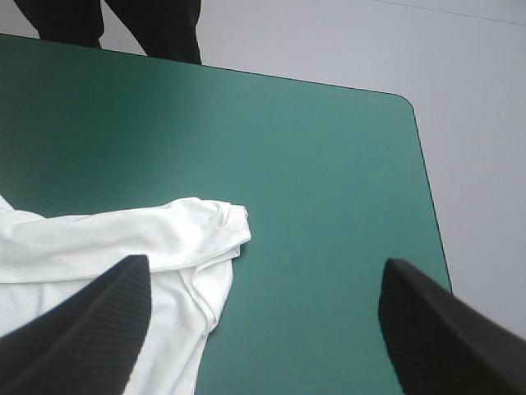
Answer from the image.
From where this photo was taken, how far away is the cloth at (191,238) (cm)? Digits only.
47.4
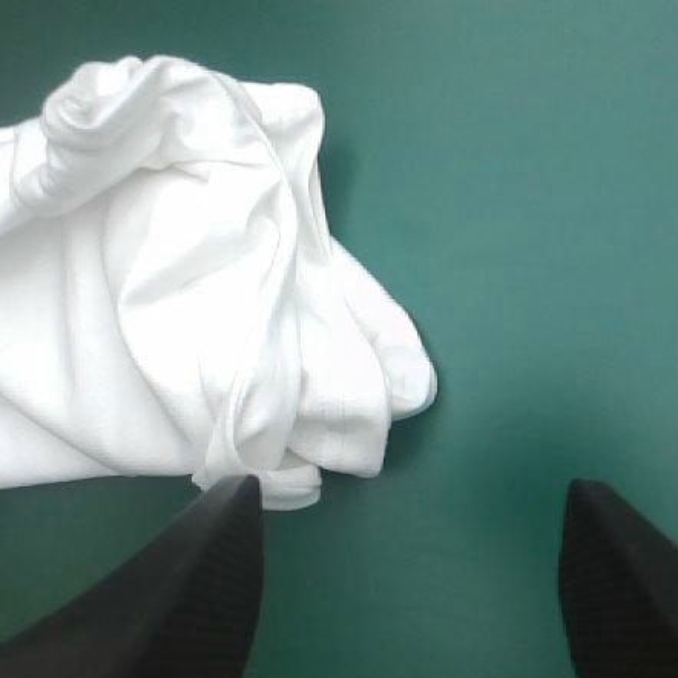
From where this photo was taken, how far away is the cloth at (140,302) (cm)? Digits only.
26.0
